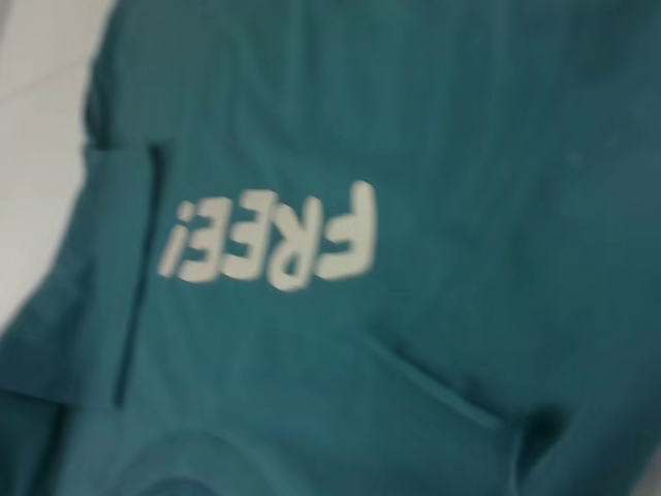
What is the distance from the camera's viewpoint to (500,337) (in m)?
0.238

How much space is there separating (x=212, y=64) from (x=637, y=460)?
359 mm

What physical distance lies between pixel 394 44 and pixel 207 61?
0.171 meters

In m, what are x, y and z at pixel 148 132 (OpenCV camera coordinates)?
(-0.140, -0.089, 0.468)

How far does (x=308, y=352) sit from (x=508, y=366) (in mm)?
102

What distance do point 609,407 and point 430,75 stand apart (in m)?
0.172

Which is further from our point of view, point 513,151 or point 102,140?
point 102,140

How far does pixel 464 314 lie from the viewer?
9.88 inches

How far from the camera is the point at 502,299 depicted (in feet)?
0.794

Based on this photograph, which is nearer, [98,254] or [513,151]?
[513,151]

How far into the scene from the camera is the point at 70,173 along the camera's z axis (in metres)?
0.536

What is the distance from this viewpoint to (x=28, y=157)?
1.999ft

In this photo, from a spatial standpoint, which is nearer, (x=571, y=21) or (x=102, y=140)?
(x=571, y=21)

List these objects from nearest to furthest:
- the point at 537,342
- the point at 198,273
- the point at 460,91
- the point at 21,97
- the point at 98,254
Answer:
1. the point at 537,342
2. the point at 460,91
3. the point at 198,273
4. the point at 98,254
5. the point at 21,97

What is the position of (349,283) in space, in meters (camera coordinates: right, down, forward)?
(0.006, 0.015, 0.295)

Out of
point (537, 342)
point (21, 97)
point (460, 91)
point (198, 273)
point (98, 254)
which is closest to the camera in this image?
point (537, 342)

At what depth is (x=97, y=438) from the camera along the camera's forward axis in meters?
0.391

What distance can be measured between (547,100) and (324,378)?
15.3cm

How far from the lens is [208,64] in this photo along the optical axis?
44.2 cm

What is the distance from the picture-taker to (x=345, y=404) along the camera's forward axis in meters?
0.274

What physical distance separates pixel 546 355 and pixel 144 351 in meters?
0.253

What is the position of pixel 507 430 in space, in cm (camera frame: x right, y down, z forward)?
(6.1, 6.4, 22.5)

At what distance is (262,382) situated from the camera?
12.26 inches
